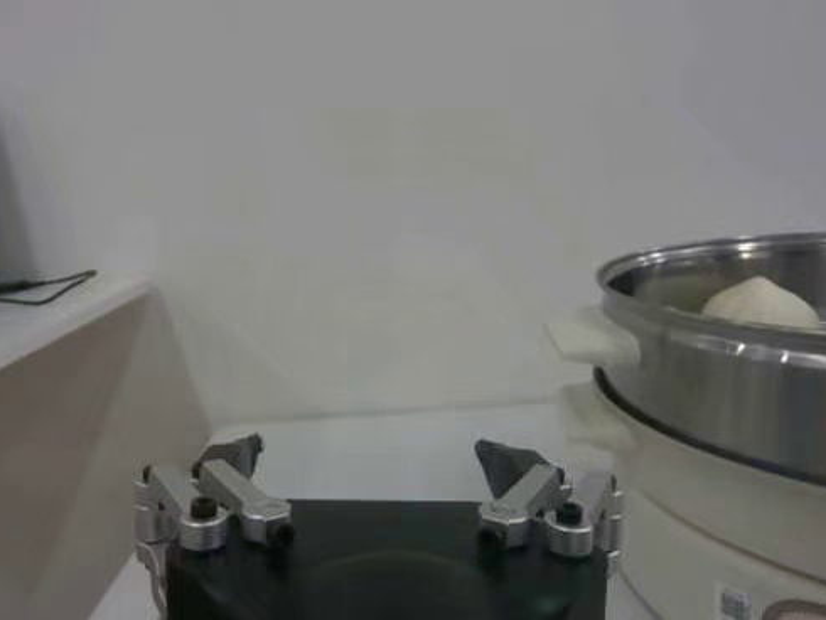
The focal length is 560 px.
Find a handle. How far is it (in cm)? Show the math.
Position in the image: (592, 341)
Edges: (550, 336), (634, 336)
Size in pixels = 634 - 550 = 84 px
Real size: about 5.0 cm
Depth = focal length * real size / size in pixels = 560 * 5.0 / 84 = 33.3 cm
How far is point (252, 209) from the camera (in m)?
0.689
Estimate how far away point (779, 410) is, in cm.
25.7
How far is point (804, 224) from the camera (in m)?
0.641
